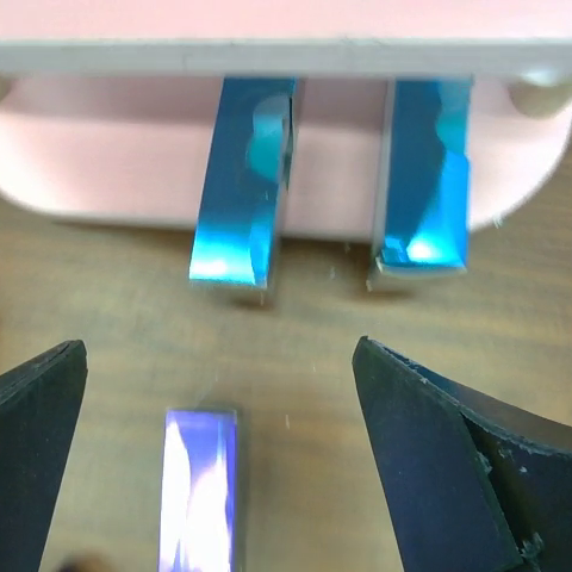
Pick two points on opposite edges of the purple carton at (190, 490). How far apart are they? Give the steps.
Physical size ≈ 3.9 cm
Opposite edges: (163, 490), (236, 492)
Size in the image = √((236 − 163)² + (492 − 490)²) = 73 px
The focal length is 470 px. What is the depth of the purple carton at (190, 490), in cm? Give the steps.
Distance from the camera = focal length × physical size ÷ size in the image = 470 × 3.9 ÷ 73 = 25.1 cm
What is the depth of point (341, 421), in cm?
28.7
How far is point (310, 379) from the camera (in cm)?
29.5
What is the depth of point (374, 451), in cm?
13.1
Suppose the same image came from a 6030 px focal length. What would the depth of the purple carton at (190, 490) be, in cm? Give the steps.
Distance from the camera = focal length × physical size ÷ size in the image = 6030 × 3.9 ÷ 73 = 322.2 cm
